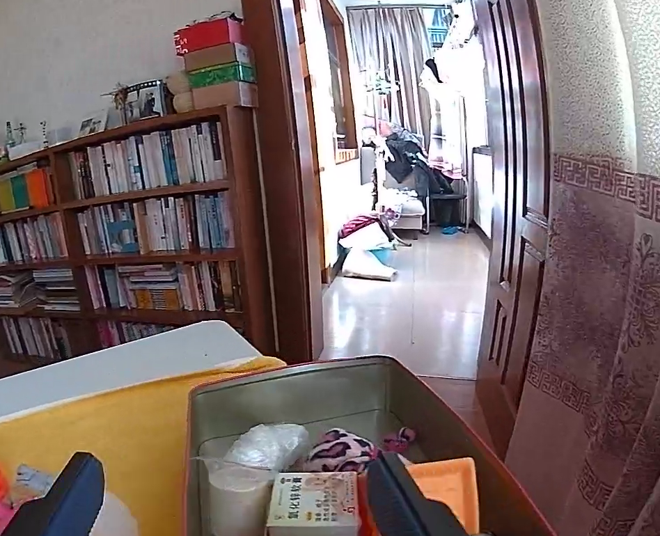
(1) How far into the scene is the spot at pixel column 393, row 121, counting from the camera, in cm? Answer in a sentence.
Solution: As far as I can tell, the spot at pixel column 393, row 121 is 492 cm from the camera.
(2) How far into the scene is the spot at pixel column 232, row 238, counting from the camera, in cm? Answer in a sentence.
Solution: As far as I can tell, the spot at pixel column 232, row 238 is 150 cm from the camera.
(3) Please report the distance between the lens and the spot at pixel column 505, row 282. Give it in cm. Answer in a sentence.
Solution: The depth of the spot at pixel column 505, row 282 is 135 cm.
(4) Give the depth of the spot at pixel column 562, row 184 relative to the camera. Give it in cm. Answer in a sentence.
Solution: As far as I can tell, the spot at pixel column 562, row 184 is 68 cm from the camera.
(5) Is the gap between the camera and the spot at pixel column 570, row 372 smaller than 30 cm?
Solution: nope
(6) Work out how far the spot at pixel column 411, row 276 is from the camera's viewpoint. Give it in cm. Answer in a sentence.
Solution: The spot at pixel column 411, row 276 lies at roughly 314 cm from the camera.
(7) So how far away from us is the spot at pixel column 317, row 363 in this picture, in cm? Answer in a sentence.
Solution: The spot at pixel column 317, row 363 has a depth from the camera of 35 cm.
